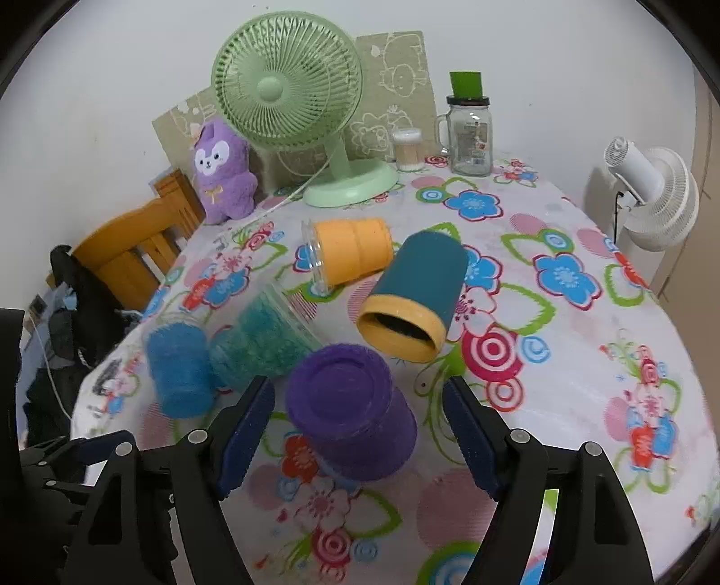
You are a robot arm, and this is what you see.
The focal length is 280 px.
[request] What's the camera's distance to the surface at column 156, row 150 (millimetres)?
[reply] 444 millimetres
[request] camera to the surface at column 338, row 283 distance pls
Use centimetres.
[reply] 27.8 centimetres
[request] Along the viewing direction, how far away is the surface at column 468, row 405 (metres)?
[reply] 0.081 metres
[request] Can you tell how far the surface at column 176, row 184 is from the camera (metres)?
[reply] 0.474 metres
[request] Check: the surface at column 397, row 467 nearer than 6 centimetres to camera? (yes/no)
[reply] no
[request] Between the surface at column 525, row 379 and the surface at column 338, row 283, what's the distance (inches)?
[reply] 7.7 inches
